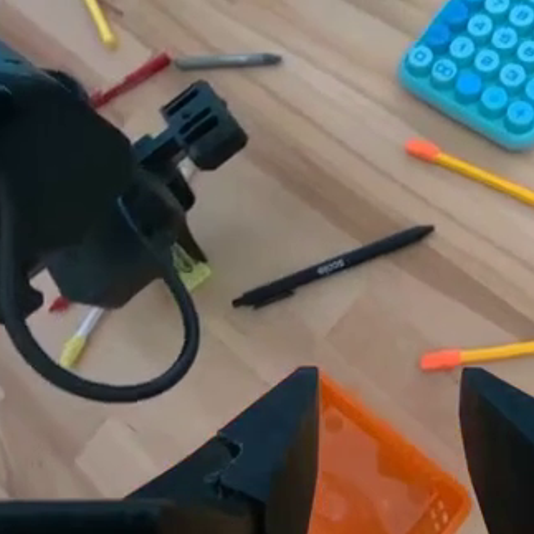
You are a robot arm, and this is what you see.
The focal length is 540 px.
The left/right displacement of the blue calculator relative to the tool tip is 9.3 centimetres to the right.
The remaining forward travel before the fingers are even with the black pen at (270, 293) is 24.8 centimetres.
The up/down move of the end effector in its own frame that lines it up with the orange bin at (390, 505) is 17.7 centimetres down.
